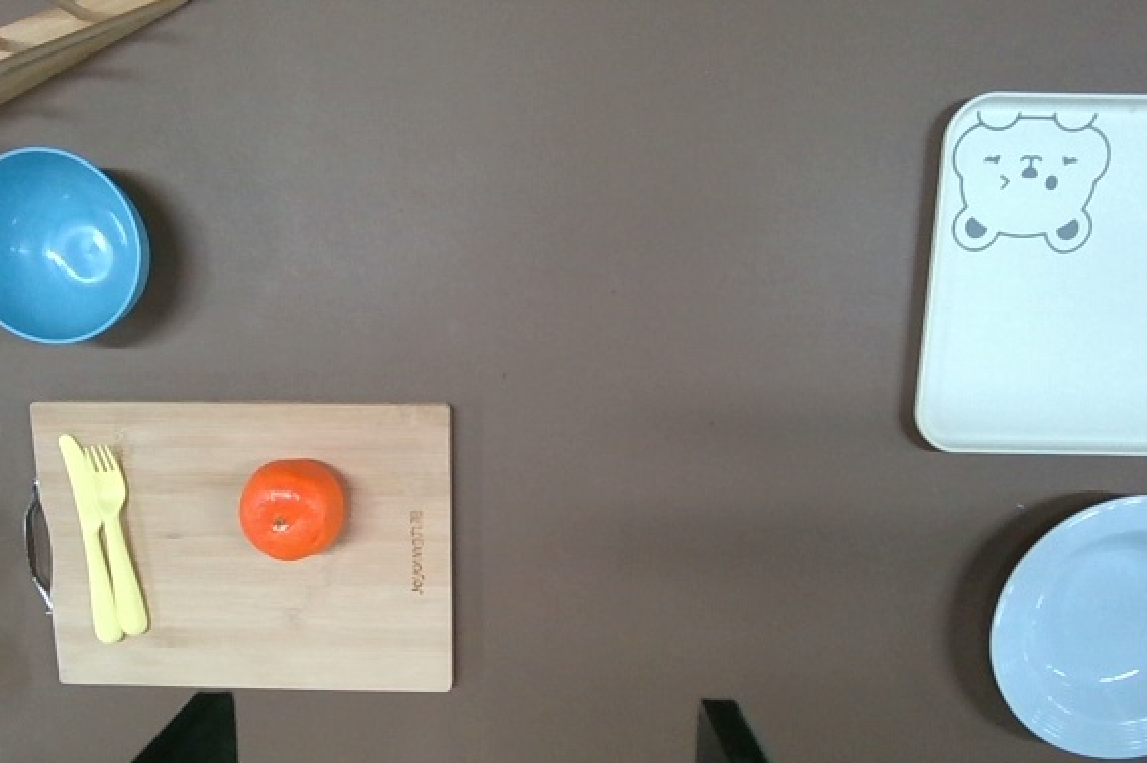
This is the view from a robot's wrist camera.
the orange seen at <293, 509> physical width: 0.078 metres
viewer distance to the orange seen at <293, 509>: 0.561 metres
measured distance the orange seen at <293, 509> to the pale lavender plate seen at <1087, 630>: 0.639 metres
